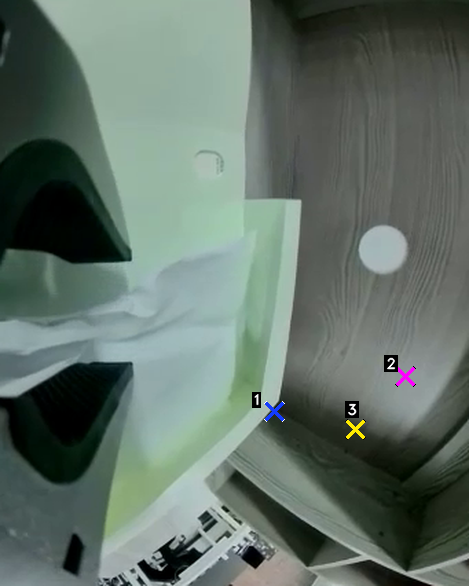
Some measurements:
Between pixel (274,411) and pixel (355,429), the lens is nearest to pixel (355,429).
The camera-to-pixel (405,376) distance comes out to 0.194 m.
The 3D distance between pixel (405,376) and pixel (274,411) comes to 0.230 m.
